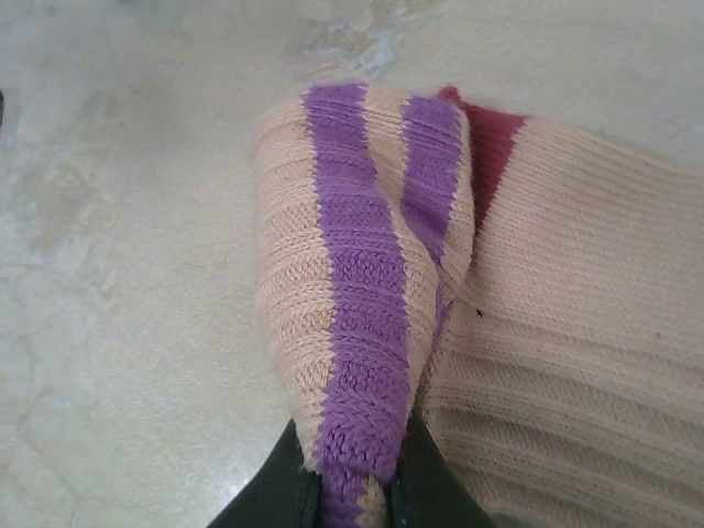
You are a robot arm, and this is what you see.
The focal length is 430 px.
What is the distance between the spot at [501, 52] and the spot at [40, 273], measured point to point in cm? Roughly 20.1 cm.
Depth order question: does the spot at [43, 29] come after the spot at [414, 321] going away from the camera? Yes.
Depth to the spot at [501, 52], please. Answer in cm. Roughly 12.9 cm.
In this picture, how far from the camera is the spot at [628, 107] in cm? Roughly 10.8 cm.
